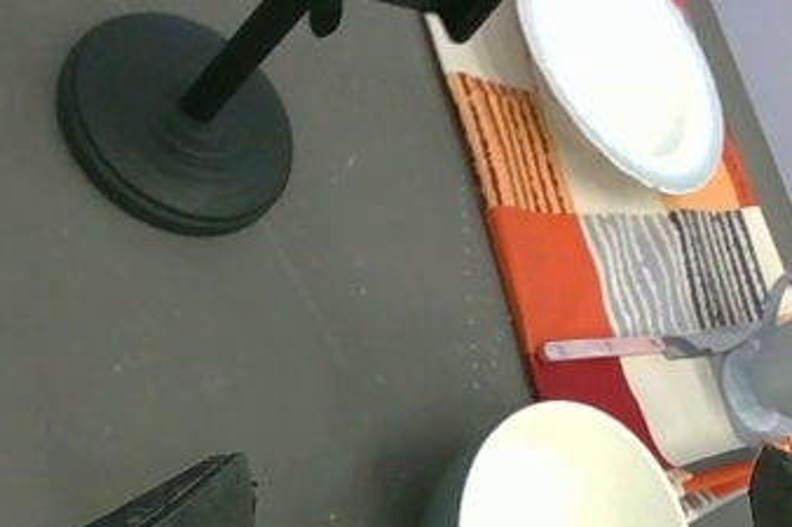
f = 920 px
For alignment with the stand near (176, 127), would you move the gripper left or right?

left

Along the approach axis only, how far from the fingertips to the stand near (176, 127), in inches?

10.6

